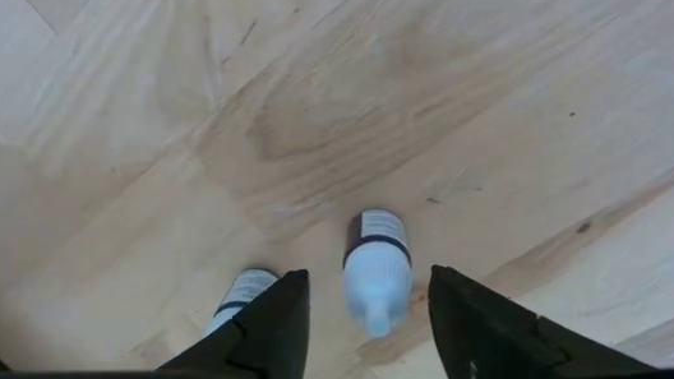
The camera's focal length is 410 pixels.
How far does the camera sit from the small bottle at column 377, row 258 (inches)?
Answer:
4.0 in, roughly.
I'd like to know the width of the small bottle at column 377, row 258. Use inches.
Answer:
That'd be about 0.6 in.
